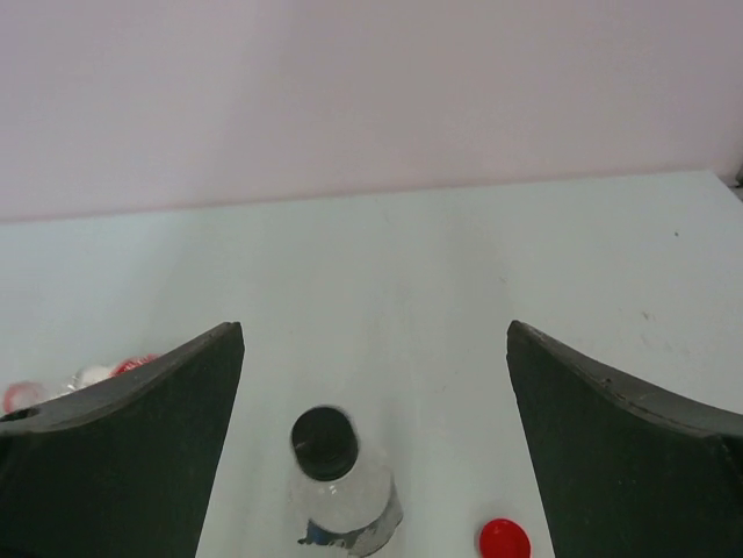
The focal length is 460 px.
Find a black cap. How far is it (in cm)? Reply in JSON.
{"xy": [323, 436], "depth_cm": 20.2}
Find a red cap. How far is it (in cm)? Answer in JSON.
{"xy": [504, 539], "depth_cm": 29.0}
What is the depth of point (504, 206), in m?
0.56
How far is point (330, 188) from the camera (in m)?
0.61
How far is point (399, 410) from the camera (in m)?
0.38
